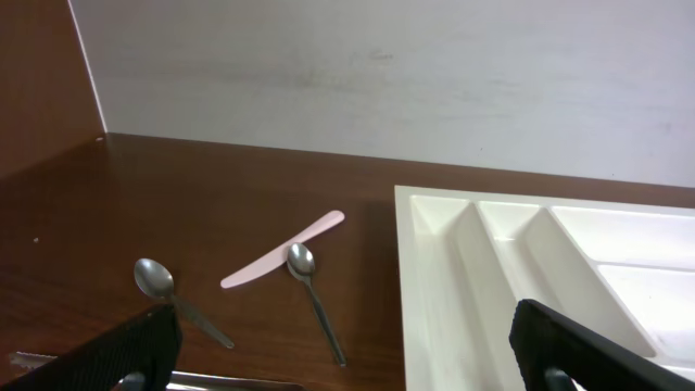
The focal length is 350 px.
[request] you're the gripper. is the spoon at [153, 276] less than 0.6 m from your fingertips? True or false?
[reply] True.
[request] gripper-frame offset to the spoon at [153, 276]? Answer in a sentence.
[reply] It's 0.178 m left, 0.134 m down and 0.184 m forward in the gripper's frame.
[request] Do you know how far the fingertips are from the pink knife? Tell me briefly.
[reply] 0.284 m, roughly.
